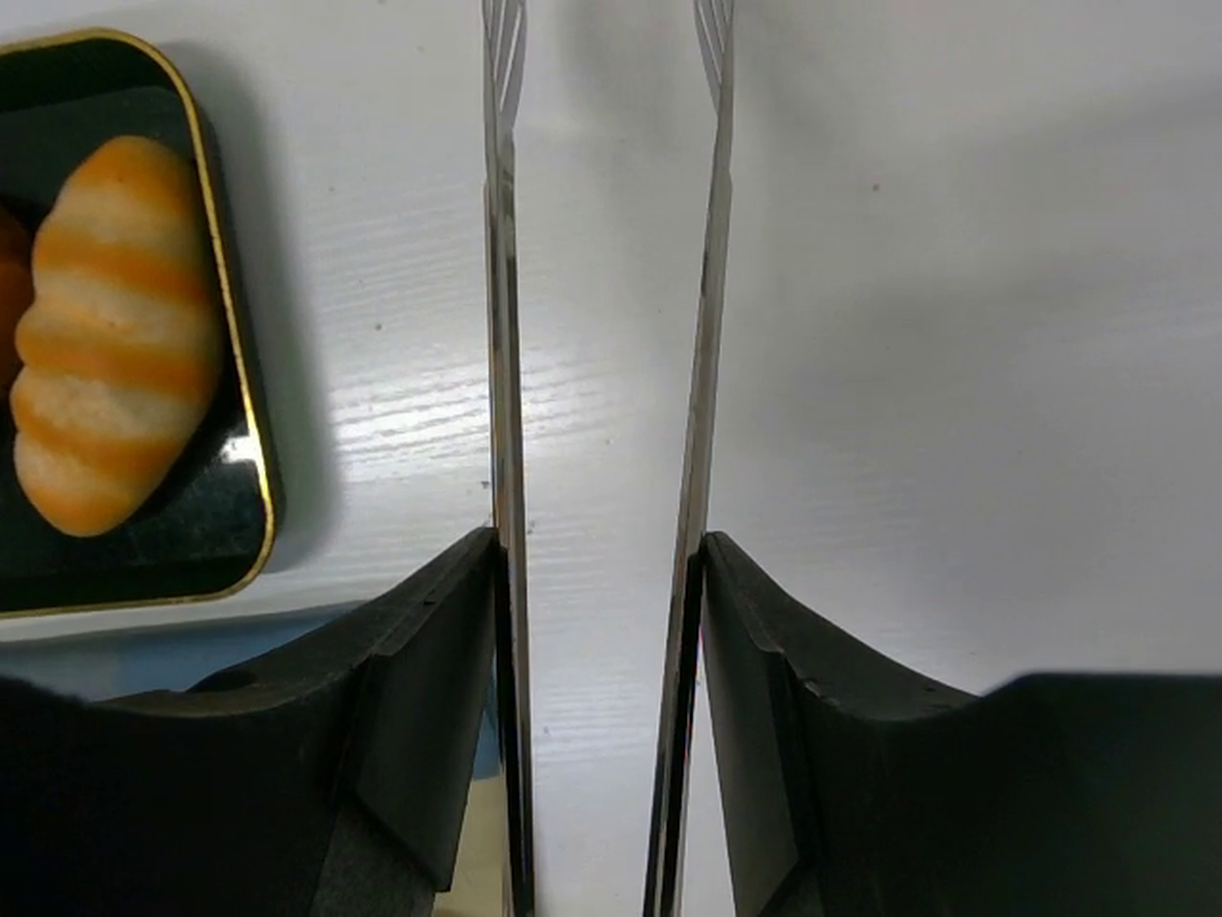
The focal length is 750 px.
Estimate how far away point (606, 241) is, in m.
0.238
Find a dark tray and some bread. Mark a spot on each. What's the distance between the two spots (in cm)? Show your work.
Dark tray: at (79, 90), depth ≈ 24.3 cm
Bread: at (121, 335), depth ≈ 22.2 cm
Offset in the image plane ≈ 8.8 cm
Depth offset = 24.3 - 22.2 = 2.1 cm
Straight-line distance = √(offset in the image plane² + depth offset²) = √(8.8² + 2.1²) = 9.0 cm
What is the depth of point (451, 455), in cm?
25.6
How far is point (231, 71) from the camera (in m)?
0.242
